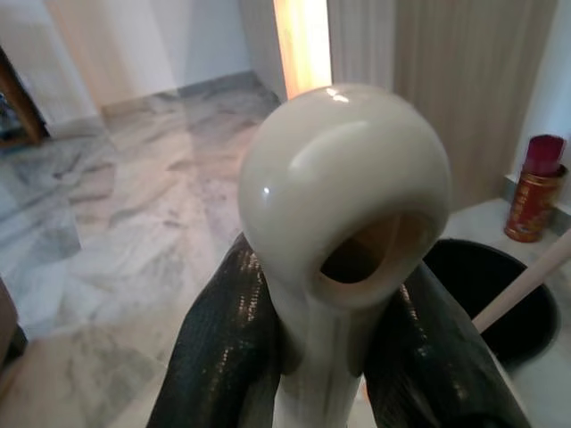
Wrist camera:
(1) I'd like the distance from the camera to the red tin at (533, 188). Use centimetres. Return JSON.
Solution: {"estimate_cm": 97.8}
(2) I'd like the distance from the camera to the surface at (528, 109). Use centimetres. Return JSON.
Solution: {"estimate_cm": 107.5}
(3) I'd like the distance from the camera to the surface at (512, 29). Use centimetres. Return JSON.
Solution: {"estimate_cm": 92.4}
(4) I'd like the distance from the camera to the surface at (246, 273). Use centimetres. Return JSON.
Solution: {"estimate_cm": 6.7}
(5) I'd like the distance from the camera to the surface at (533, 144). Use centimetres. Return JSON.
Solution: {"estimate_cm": 94.7}
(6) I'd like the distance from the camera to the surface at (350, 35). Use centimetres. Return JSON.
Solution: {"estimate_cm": 105.5}
